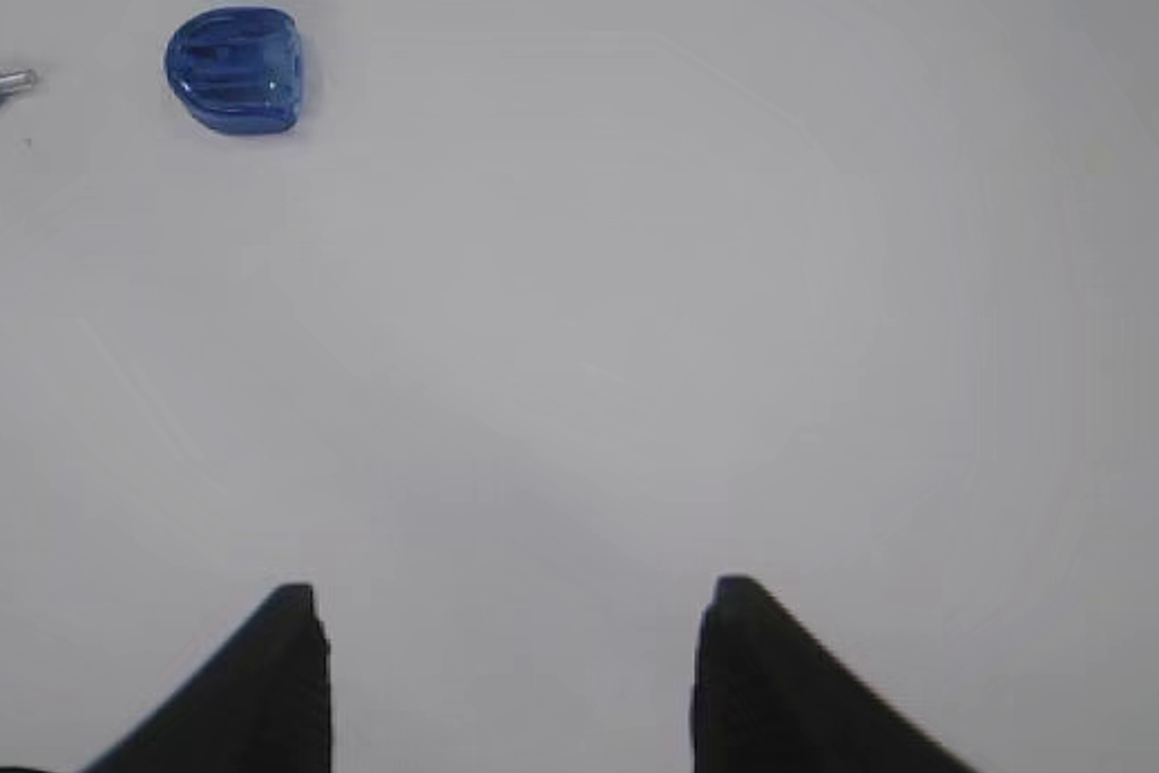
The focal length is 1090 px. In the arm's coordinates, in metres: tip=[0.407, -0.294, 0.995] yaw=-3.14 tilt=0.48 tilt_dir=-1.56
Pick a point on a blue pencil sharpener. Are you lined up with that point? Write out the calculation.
Blue pencil sharpener: pixel (240, 72)
Going straight down, the gripper lands at: (496, 501)
Offset right in the picture ≈ -0.079 m
Offset up in the picture ≈ 0.132 m
Picture right, in the arm's axes = (cos(yaw), sin(yaw)) = (cos(-3.14), sin(-3.14)) = (-1.000, -0.002)
Picture up, in the arm's axes = (-sin(yaw), cos(yaw)) = (0.002, -1.000)
Move = offset right × picture right + offset up × picture up = -0.079 × (-1.000, -0.002) + 0.132 × (0.002, -1.000) = (0.079, -0.132) m
Goal = tip + move = (0.407, -0.294) + (0.079, -0.132) = (0.486, -0.426) m
Length of the move = √(0.079² + (-0.132)²) = 0.154 m
Lined up (within 0.02 m)? 0.154 ≥ 0.02, so no
